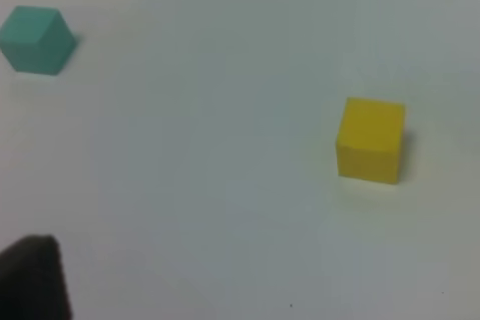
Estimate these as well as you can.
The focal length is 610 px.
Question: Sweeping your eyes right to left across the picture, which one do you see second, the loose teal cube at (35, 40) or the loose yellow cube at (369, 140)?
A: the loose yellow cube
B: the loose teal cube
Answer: B

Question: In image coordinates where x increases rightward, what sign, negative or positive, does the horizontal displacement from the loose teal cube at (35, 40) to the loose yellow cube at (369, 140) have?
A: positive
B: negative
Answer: A

